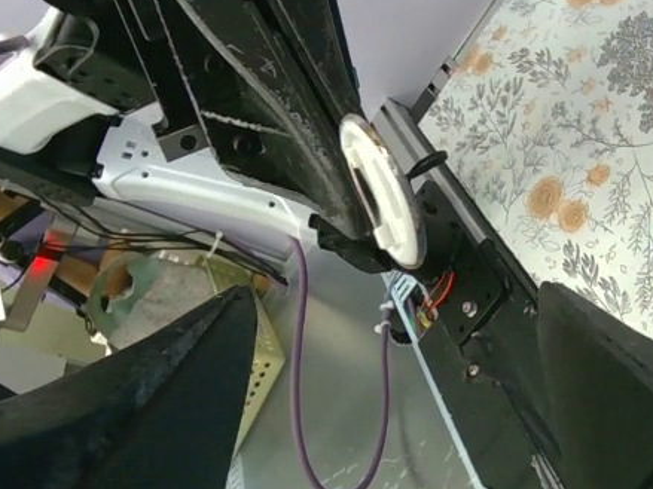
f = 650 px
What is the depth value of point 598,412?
~9.8 centimeters
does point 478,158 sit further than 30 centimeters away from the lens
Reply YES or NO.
YES
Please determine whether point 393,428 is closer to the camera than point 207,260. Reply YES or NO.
YES
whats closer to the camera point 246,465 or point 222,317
point 222,317
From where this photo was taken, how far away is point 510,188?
~58.3 centimeters
